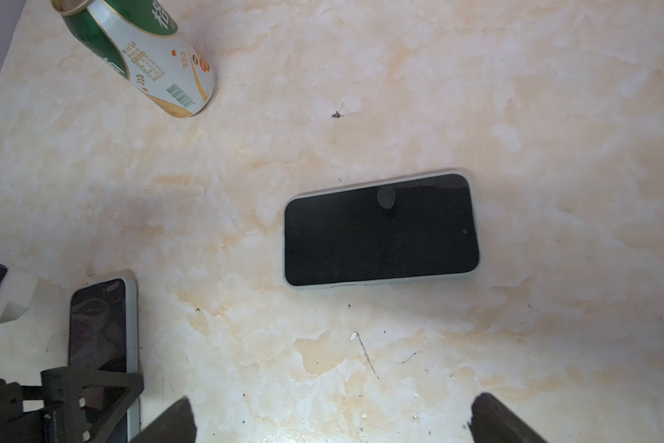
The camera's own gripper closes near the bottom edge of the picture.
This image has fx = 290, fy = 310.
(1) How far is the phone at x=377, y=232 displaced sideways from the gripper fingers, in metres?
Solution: 0.031 metres right to line up with the phone at x=377, y=232.
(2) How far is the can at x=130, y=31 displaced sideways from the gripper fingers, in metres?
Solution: 0.157 metres left to line up with the can at x=130, y=31.
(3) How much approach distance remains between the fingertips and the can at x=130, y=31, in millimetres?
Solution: Still 202 millimetres.
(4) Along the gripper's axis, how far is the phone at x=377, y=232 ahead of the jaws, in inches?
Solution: Around 5.6 inches to go.
